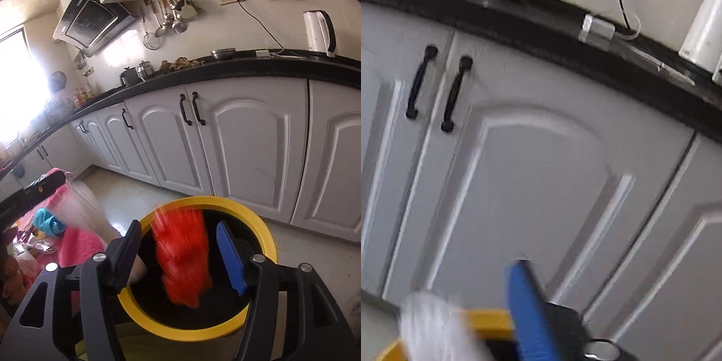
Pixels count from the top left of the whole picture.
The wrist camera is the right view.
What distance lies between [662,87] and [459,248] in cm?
44.5

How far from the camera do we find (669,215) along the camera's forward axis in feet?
2.078

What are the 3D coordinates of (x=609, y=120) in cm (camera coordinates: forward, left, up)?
(57.9, -10.2, 8.7)

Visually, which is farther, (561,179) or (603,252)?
(603,252)

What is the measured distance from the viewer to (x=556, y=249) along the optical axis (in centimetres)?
68.2

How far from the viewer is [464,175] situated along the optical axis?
25.21 inches

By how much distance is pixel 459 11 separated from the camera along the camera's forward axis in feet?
1.696

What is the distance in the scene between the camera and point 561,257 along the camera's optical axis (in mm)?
688

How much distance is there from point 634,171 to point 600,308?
0.922 feet

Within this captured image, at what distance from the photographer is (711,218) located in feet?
2.060

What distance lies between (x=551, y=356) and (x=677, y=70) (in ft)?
2.817

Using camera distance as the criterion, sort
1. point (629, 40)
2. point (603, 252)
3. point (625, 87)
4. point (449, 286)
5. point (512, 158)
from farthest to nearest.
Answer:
point (629, 40) → point (449, 286) → point (603, 252) → point (512, 158) → point (625, 87)

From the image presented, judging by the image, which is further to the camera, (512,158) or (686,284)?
(686,284)

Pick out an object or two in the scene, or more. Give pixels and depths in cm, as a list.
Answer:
- counter (493,5): 51.7 cm

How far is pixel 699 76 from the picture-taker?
0.885m

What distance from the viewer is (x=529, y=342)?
0.099 m

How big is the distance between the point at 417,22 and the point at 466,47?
8.4cm

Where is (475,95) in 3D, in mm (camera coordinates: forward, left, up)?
(581, 97, 128)
